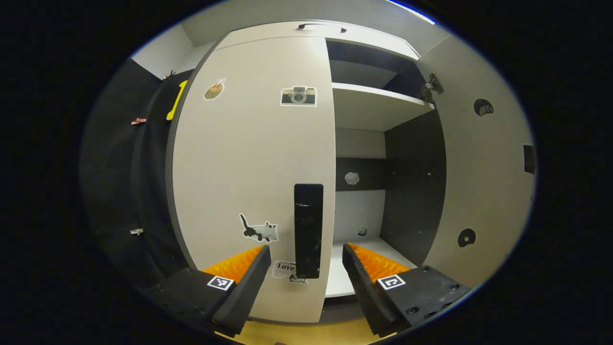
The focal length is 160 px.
Q1. Can you tell how far point (379, 270) is from the camera?
(A) 16.5 centimeters (B) 8.2 centimeters (C) 33.3 centimeters (D) 4.1 centimeters
A1. B

Q2. What distance is point (223, 97) from the camera at?
(A) 18.5 centimeters (B) 72.2 centimeters (C) 36.6 centimeters
A2. A

Q3. Give me the depth of point (394, 144).
(A) 275.8 centimeters (B) 42.2 centimeters (C) 147.5 centimeters (D) 78.9 centimeters
A3. B

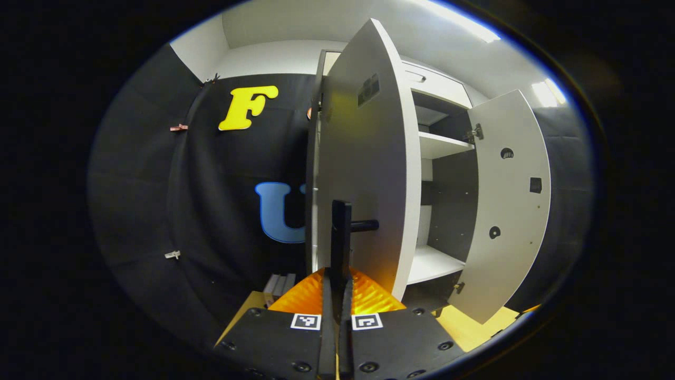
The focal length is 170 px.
Q4. Can you tell how far point (316, 214) is from the camera?
(A) 9.1 centimeters (B) 64.1 centimeters (C) 17.5 centimeters (D) 33.5 centimeters
A4. D

Q5. What distance is point (303, 211) from the camera at?
(A) 149.6 centimeters (B) 575.7 centimeters (C) 76.2 centimeters (D) 293.4 centimeters
A5. C

Q6. Give me the depth of point (290, 78).
(A) 21.1 centimeters (B) 39.8 centimeters (C) 74.7 centimeters (D) 11.2 centimeters
A6. C

